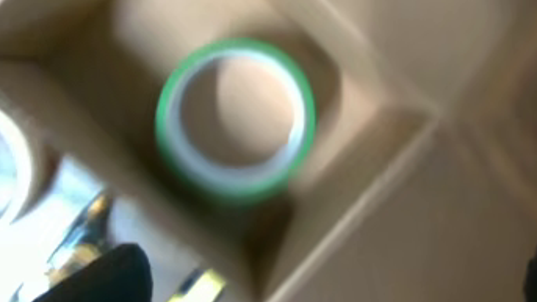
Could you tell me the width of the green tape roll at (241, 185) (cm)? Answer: About 9.1 centimetres.
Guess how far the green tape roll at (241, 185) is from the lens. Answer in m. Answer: About 0.309 metres.
